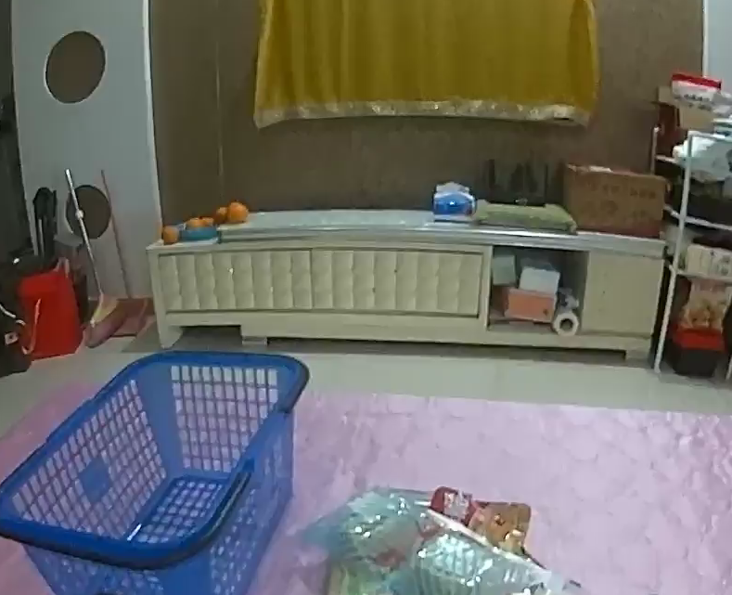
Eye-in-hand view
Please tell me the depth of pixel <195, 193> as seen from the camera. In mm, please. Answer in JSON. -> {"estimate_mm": 2128}
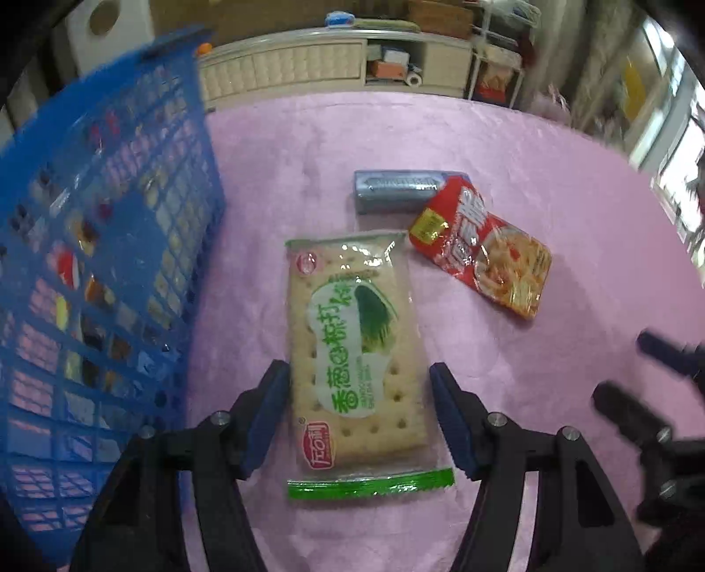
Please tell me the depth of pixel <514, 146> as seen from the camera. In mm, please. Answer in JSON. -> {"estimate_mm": 215}
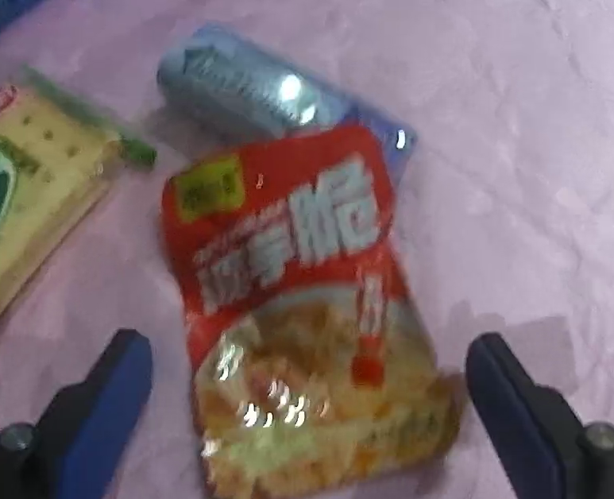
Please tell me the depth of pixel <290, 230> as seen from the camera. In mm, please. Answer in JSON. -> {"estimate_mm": 128}
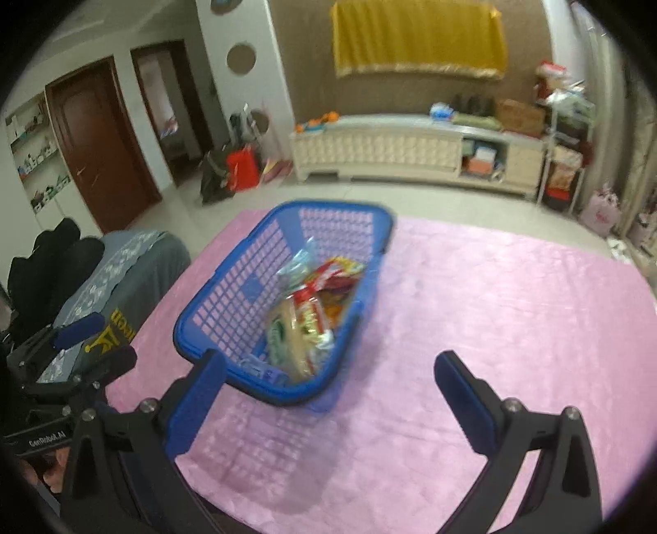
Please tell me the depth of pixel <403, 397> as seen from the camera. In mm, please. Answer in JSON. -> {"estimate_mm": 253}
